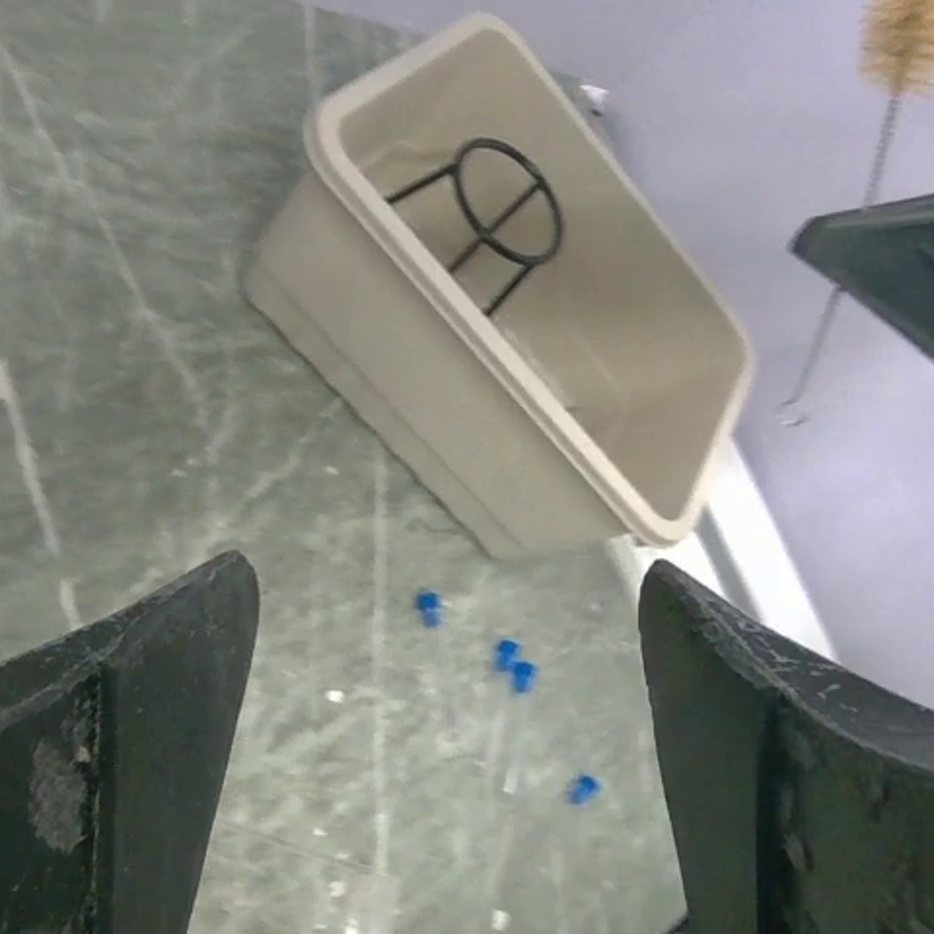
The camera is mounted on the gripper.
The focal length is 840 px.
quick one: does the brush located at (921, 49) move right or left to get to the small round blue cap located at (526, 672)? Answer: left
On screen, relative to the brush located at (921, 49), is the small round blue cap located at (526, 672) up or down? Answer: down
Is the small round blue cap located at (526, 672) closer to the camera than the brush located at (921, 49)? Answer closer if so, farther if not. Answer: farther
